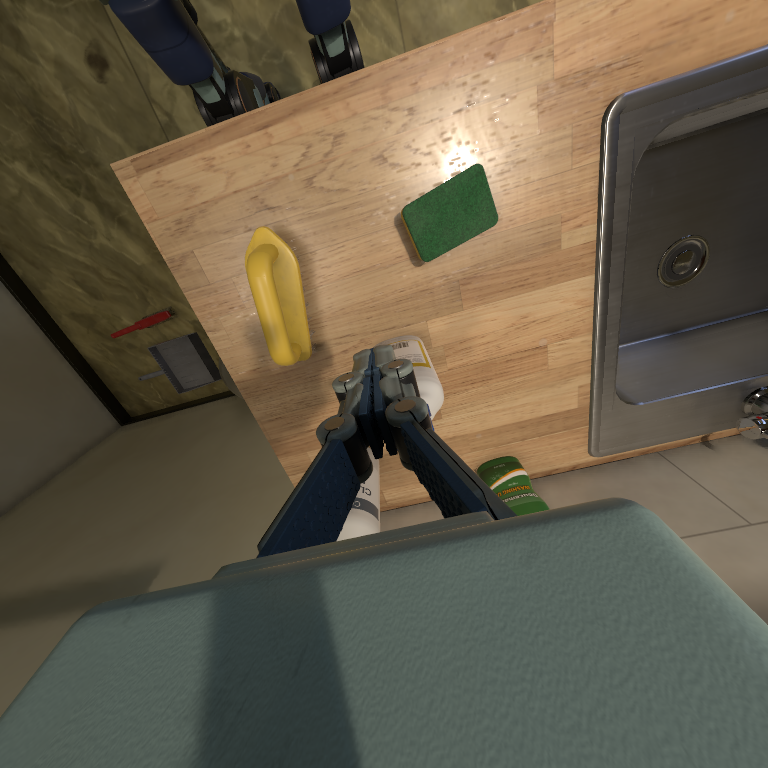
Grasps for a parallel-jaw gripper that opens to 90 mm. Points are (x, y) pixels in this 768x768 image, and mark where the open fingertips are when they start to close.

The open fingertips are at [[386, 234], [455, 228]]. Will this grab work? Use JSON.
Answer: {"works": false, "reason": "finger_hits_object"}

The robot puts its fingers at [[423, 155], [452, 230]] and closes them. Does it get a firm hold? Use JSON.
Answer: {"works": false, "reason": "finger_hits_object"}

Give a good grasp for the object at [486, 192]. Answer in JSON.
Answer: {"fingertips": [[431, 178], [459, 252]]}

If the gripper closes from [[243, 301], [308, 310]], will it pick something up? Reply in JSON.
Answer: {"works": true}

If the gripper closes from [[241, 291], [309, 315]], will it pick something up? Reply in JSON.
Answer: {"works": true}

